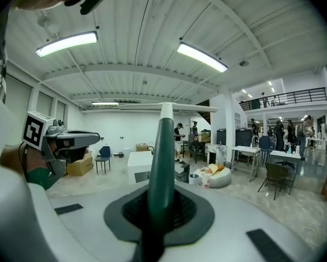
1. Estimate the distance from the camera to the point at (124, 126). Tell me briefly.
The depth is 4.73 metres.
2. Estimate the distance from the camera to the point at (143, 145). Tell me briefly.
The depth is 4.60 metres.
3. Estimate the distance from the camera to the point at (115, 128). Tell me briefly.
The depth is 4.57 metres.
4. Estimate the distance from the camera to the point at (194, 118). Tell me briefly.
The depth is 6.14 metres.
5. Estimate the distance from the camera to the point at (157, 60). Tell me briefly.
The depth is 1.79 metres.
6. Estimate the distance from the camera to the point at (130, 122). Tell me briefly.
The depth is 4.86 metres.
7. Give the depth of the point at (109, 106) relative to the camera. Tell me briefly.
The depth is 4.36 metres.
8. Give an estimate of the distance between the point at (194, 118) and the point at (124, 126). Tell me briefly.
Approximately 4.74 metres.
